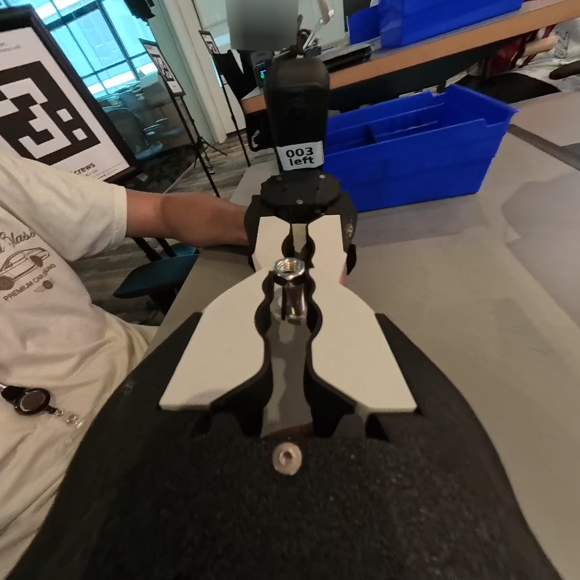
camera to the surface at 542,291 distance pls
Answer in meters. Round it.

0.23 m.

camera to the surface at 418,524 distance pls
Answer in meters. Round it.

0.04 m.

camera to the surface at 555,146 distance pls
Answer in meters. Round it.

0.40 m.

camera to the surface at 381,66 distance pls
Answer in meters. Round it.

0.56 m.

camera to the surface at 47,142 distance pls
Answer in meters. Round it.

0.52 m.

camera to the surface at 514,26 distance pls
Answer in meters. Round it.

0.50 m.

